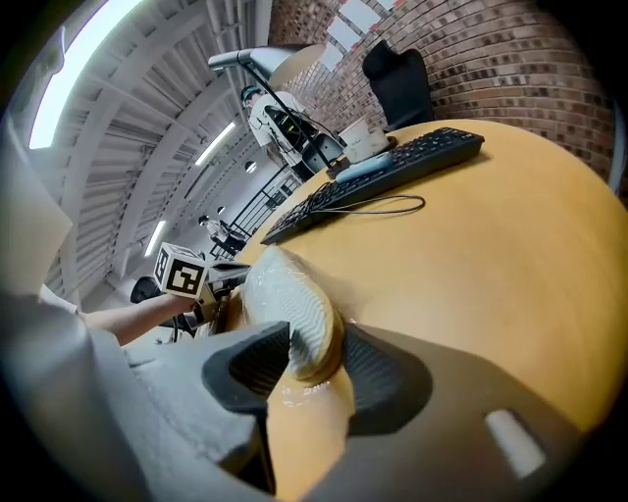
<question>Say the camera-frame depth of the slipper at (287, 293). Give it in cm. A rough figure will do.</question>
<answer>13 cm or so.</answer>
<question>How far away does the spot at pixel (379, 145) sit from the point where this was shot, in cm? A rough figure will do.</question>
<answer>About 27 cm.</answer>
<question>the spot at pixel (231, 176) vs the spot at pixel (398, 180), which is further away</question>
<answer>The spot at pixel (231, 176) is further away.</answer>
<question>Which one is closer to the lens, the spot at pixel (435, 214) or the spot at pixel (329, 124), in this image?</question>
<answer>It's the spot at pixel (435, 214).</answer>
